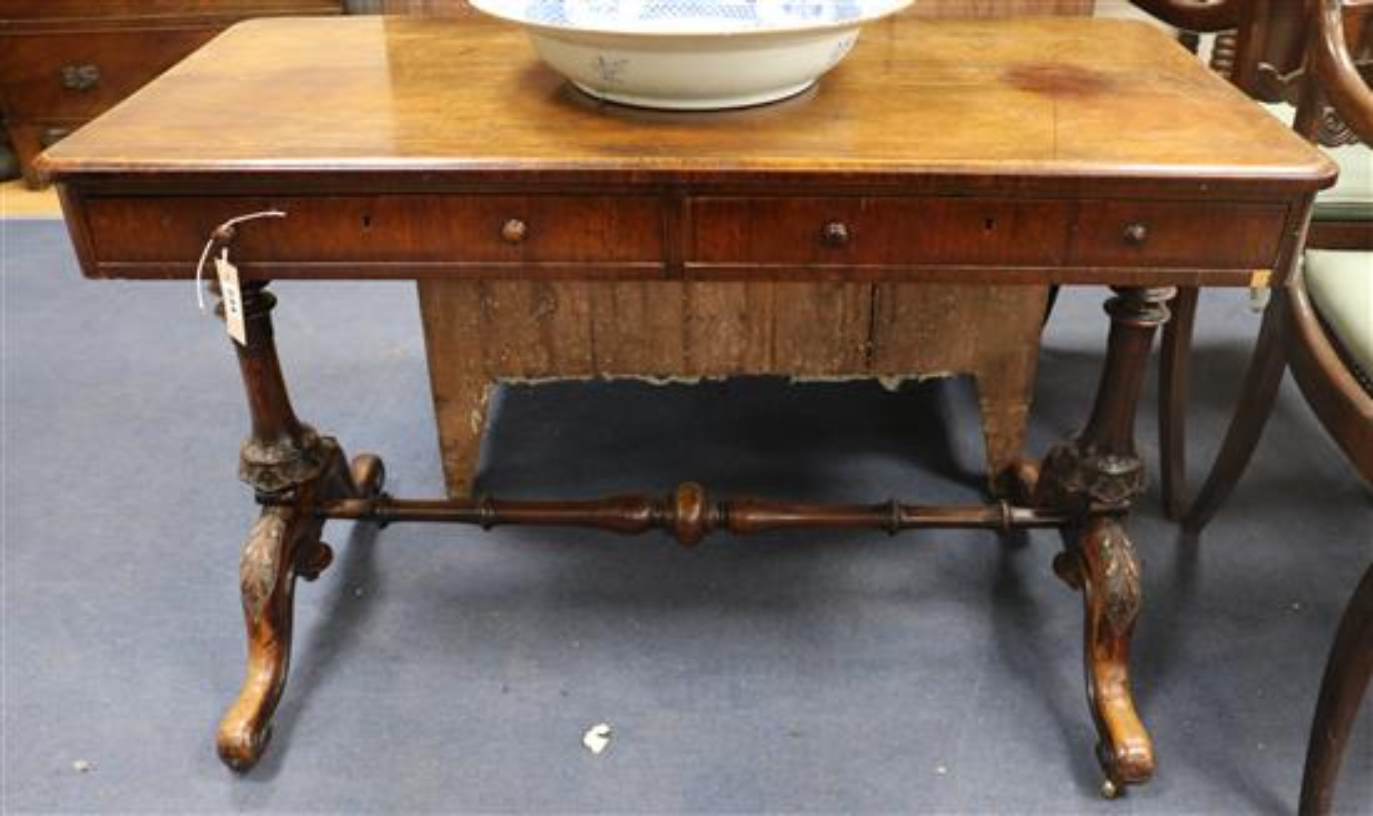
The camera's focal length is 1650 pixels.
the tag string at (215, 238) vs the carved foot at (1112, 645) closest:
the tag string
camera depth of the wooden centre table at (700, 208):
1.4m
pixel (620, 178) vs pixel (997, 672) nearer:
pixel (620, 178)
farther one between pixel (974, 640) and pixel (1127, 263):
pixel (974, 640)
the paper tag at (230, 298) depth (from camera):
1.5m
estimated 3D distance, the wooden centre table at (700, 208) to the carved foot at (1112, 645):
0.7m
